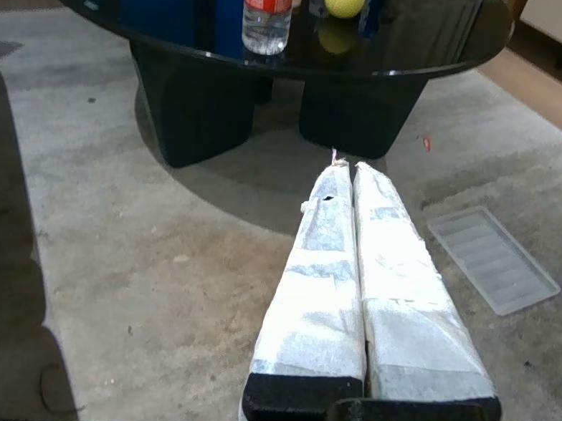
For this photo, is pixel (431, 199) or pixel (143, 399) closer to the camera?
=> Looks like pixel (143, 399).
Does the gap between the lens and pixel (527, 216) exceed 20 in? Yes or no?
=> Yes.
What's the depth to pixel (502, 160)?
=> Roughly 51.3 in.
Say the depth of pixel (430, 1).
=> That's 36.2 in.
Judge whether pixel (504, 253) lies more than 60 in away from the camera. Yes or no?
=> No.
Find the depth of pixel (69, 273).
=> Roughly 34.6 in.
